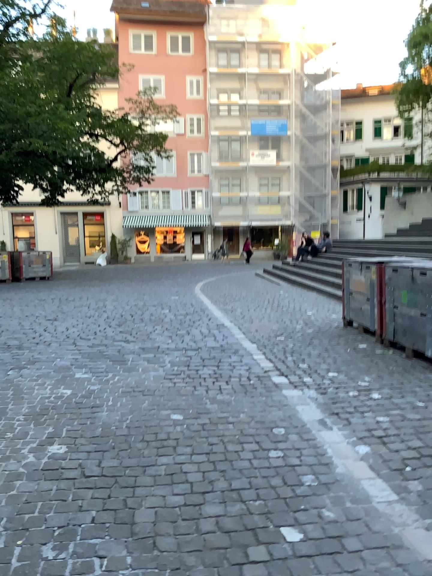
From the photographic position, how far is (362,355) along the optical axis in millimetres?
4781

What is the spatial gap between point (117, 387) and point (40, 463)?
4.41 ft

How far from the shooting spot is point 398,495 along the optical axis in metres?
2.36

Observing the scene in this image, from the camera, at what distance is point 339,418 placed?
130 inches

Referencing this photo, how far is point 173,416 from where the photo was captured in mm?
3363

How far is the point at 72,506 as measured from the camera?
2246 mm

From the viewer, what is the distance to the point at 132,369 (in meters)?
4.48

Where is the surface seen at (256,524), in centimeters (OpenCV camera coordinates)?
(18, 108, 213)

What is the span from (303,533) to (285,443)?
2.89ft

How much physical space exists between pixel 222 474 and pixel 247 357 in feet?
7.66

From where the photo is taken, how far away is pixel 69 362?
4.62 meters

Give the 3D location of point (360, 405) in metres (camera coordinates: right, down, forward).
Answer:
(1.08, 0.92, 3.55)

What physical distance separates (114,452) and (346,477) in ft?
4.30

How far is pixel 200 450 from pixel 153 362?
1952mm

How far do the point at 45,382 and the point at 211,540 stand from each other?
2442mm

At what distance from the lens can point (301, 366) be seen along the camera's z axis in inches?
179

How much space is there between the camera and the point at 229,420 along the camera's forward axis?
3299 millimetres

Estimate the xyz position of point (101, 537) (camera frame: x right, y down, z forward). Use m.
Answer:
(-0.48, 1.08, 2.02)
